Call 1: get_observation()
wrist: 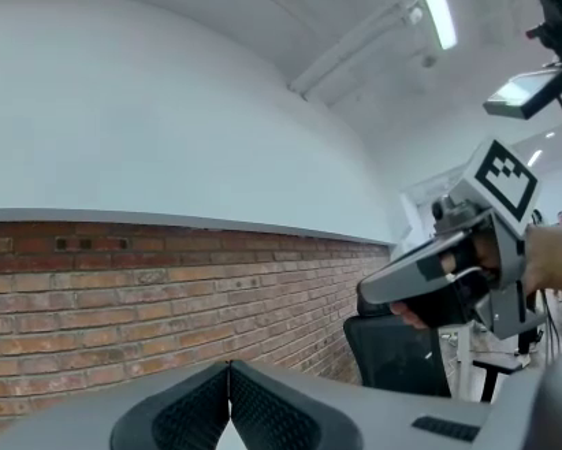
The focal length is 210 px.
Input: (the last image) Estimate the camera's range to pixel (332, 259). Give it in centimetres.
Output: 147.1 centimetres
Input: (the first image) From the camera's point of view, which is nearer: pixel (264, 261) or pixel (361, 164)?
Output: Pixel (264, 261)
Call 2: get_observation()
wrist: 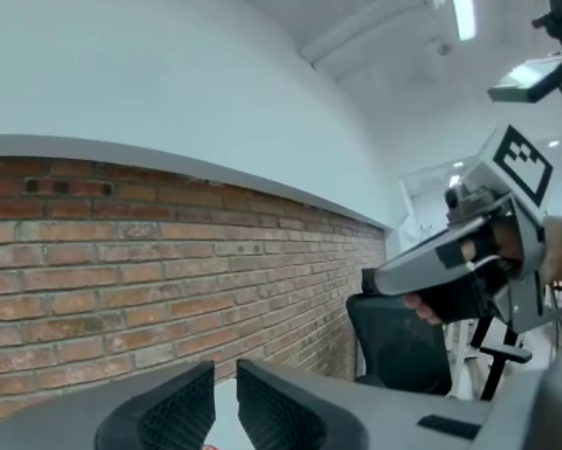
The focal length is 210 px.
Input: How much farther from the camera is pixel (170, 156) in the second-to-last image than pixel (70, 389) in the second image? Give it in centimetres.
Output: 41.0 centimetres
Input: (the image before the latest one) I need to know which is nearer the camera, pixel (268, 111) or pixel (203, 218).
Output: Pixel (203, 218)
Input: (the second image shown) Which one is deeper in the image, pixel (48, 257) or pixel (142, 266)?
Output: Pixel (142, 266)
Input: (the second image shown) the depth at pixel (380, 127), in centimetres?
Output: 305.7 centimetres
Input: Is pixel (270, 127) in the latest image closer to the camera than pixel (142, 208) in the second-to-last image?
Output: No
